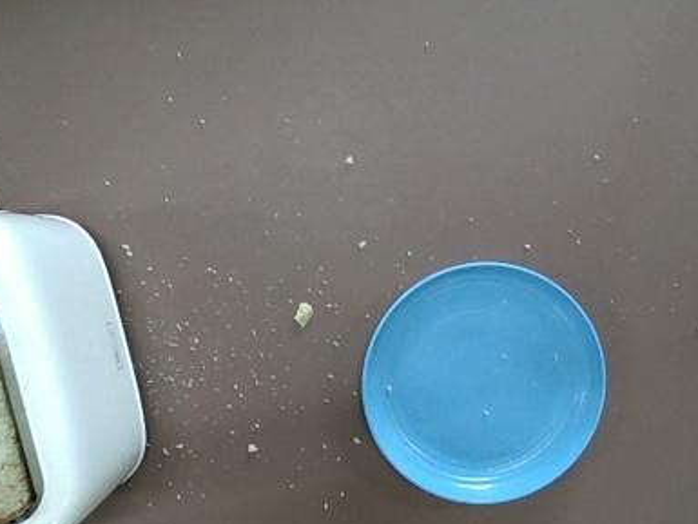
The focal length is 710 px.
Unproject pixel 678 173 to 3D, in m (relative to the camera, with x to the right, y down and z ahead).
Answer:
(0.272, -0.073, 0.592)

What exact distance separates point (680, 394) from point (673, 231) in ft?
0.451

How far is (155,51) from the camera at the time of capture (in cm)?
57.9

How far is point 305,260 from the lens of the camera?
58.4 centimetres

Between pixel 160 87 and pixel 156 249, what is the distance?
13.2 cm

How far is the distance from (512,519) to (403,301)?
8.37 inches

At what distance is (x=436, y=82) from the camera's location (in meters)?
0.586

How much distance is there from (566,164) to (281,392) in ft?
0.992

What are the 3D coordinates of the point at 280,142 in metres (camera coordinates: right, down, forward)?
(-0.057, -0.097, 0.583)

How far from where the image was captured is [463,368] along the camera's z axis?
1.908 feet

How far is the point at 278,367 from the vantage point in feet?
1.918

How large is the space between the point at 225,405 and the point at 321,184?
0.661 ft

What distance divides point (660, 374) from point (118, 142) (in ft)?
1.613

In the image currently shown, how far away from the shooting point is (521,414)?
1.911ft

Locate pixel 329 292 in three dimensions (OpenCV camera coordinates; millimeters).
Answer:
(-17, 26, 585)

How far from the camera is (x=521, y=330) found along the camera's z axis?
1.902 ft

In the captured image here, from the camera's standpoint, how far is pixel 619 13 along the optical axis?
590mm

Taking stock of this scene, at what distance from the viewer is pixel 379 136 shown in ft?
1.921
